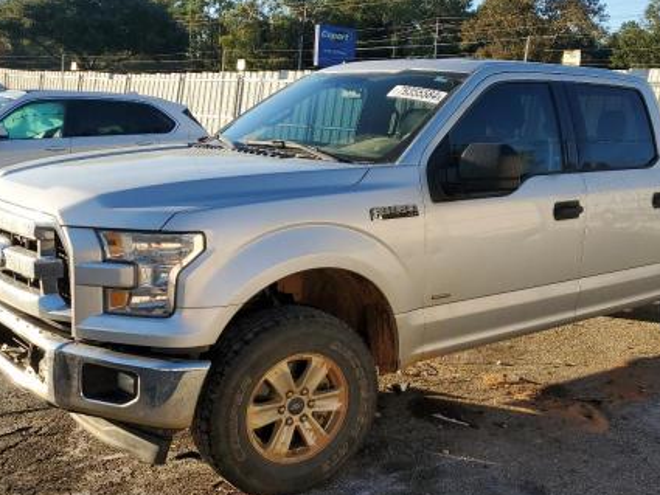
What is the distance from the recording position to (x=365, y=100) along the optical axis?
4237 millimetres

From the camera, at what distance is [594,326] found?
6.39 meters

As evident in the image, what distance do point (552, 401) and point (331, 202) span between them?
7.30 ft

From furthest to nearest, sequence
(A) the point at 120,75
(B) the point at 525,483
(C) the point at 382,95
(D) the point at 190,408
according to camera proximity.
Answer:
1. (A) the point at 120,75
2. (C) the point at 382,95
3. (B) the point at 525,483
4. (D) the point at 190,408

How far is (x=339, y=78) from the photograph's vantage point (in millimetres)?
4625

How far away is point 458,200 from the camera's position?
12.3 ft

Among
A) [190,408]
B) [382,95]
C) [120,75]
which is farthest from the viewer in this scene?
[120,75]

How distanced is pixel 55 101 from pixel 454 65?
646 centimetres

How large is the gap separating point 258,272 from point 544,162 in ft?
6.61

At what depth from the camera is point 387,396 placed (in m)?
4.61

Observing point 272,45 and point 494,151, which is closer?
point 494,151

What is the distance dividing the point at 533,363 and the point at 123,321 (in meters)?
3.34

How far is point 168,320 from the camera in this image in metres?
2.95

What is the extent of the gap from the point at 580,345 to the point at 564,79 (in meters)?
2.27

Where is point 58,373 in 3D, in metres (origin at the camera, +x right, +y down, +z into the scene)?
(-1.05, 0.49, 2.99)

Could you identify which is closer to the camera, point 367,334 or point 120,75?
point 367,334

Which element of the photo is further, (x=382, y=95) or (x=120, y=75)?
(x=120, y=75)

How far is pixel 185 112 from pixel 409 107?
251 inches

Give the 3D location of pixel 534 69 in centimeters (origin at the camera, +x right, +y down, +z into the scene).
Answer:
(120, -104, 441)

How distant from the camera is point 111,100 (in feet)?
31.0

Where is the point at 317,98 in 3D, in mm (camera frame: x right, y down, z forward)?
(-69, -877, 4552)

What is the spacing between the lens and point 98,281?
9.71ft

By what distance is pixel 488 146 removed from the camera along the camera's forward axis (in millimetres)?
3579
